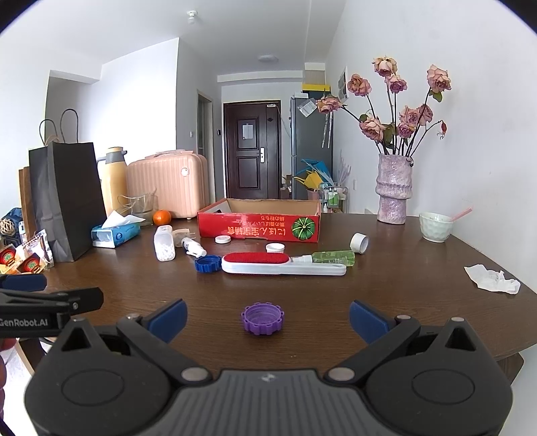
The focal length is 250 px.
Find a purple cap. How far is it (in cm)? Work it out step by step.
Pixel: (262, 318)
Edge pixels: (241, 319), (283, 319)
Span in the image = 283 - 241 = 42 px
Physical span ≈ 5.3 cm
Depth = focal length × physical span / span in the image = 250 × 5.3 / 42 = 31.5 cm
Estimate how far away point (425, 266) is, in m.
0.47
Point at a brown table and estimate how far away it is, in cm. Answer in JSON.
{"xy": [386, 288], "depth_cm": 40.0}
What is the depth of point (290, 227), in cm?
62.1
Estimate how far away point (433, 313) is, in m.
0.32
